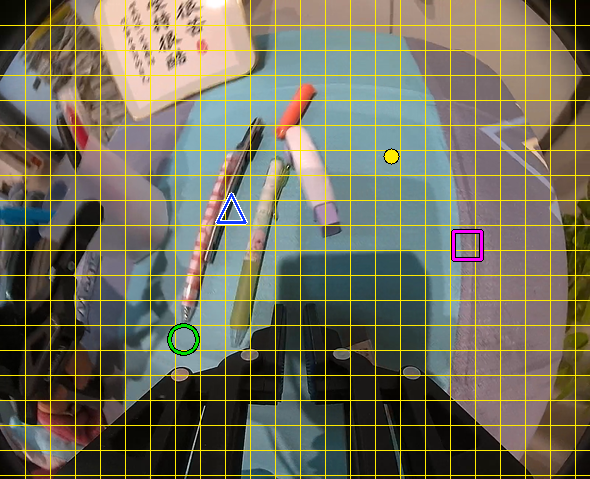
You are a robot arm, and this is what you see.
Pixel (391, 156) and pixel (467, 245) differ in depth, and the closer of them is pixel (467, 245).
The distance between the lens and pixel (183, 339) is 5.4 inches.
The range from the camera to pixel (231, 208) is 6.1 inches.
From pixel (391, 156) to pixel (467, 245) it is 3.3 inches.
